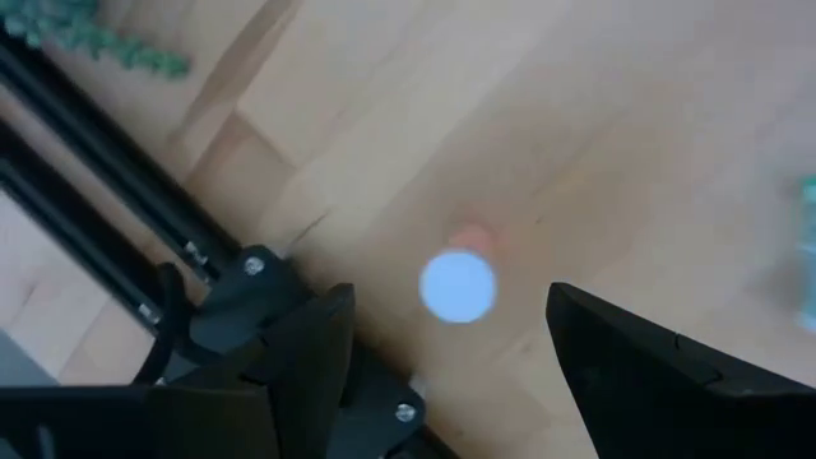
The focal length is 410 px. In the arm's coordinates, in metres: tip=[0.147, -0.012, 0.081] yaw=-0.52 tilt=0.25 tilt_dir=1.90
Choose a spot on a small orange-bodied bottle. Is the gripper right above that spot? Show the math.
Small orange-bodied bottle: at (460, 283)
Spot straight below the gripper: (460, 268)
Error right in the picture ≈ 0.000 m
Error up in the picture ≈ -0.006 m
Picture right, in the arm's axes = (cos(yaw), sin(yaw)) = (cos(-0.52), sin(-0.52)) = (0.868, -0.497)
Picture up, in the arm's axes = (-sin(yaw), cos(yaw)) = (0.497, 0.868)
Move = error right × picture right + error up × picture up = 0.000 × (0.868, -0.497) + (-0.006) × (0.497, 0.868) = (-0.003, -0.005) m
Target = tip + move = (0.147, -0.012) + (-0.003, -0.005) = (0.144, -0.017) m
Distance to move = √((-0.003)² + (-0.005)²) = 0.006 m
Lined up (within 0.02 m)? 0.006 < 0.02, so yes
